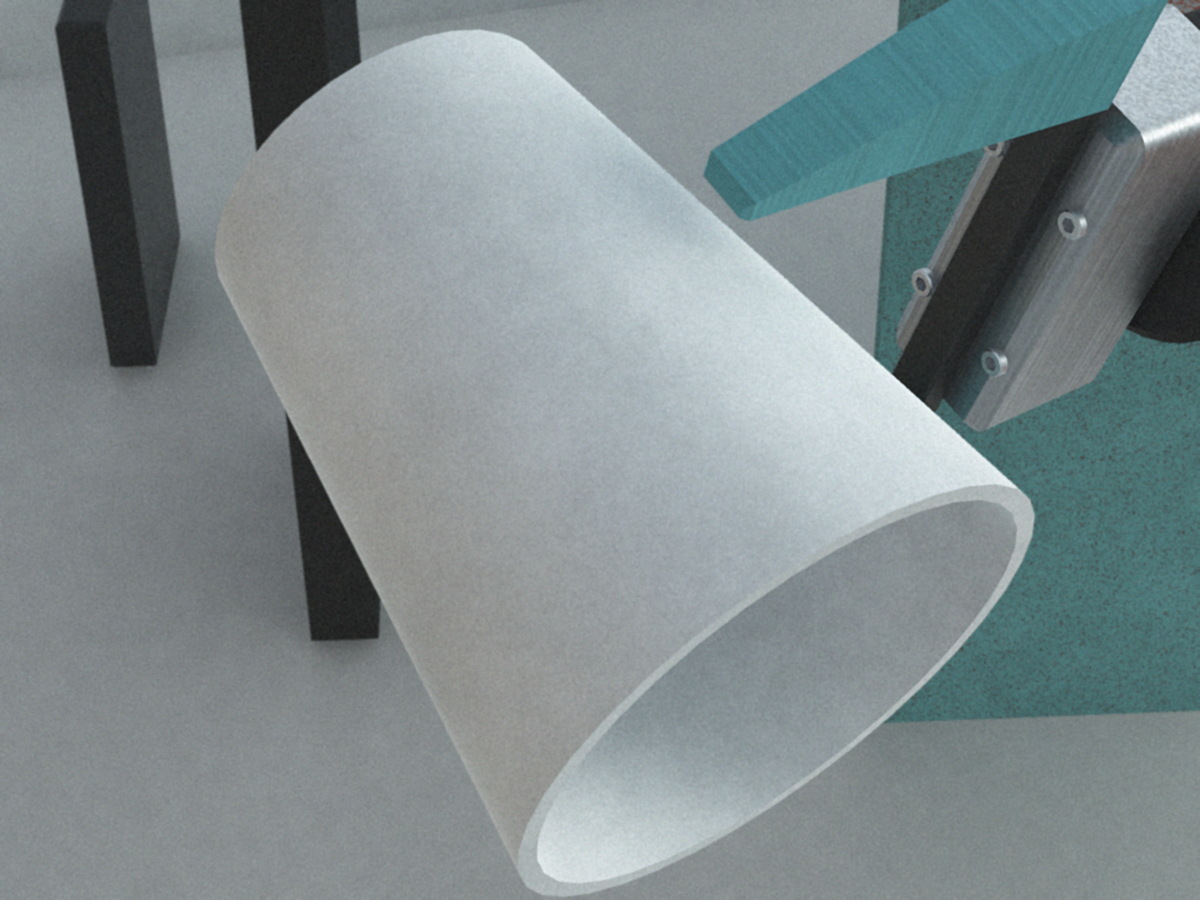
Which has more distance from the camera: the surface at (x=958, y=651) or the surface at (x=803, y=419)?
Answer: The surface at (x=958, y=651)
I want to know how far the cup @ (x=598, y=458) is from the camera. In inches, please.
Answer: ~11.6 in
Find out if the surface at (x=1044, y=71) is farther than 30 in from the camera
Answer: No
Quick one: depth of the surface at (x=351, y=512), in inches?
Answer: ~12.8 in
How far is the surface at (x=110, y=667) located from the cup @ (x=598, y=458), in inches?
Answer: ~67.2 in
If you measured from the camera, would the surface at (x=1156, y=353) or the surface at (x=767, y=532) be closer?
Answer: The surface at (x=767, y=532)
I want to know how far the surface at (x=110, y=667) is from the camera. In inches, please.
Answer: ~76.5 in
